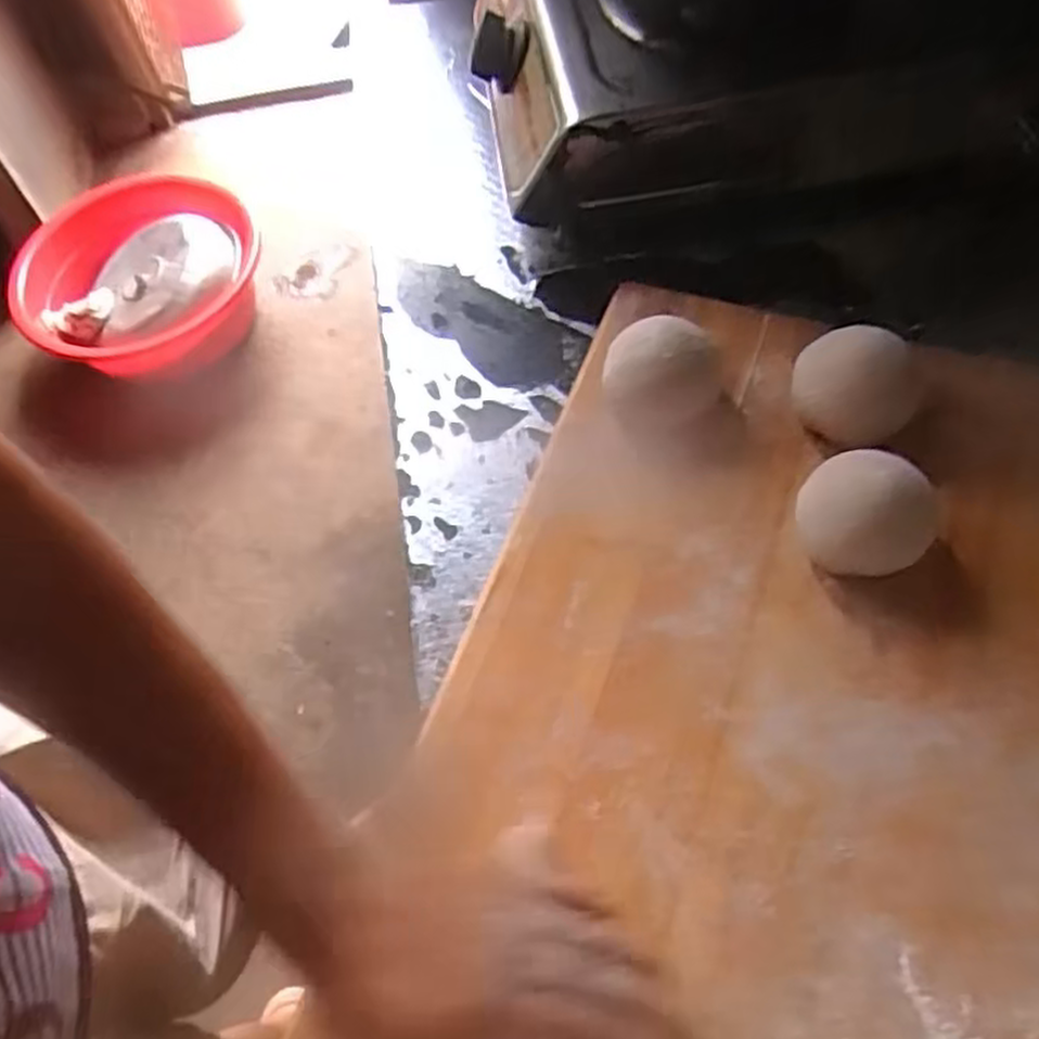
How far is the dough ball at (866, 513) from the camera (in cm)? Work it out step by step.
Endpoints: (793, 513), (937, 513)
Physical size ≈ 7.9 cm
Size in the image = 937 - 793 = 144 px
Focal length ≈ 840 px
Depth = focal length × physical size / size in the image = 840 × 7.9 / 144 = 46.1 cm
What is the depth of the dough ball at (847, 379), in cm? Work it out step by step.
Endpoints: (790, 386), (919, 386)
Physical size ≈ 7.9 cm
Size in the image = 919 - 790 = 129 px
Depth = focal length × physical size / size in the image = 840 × 7.9 / 129 = 51.4 cm
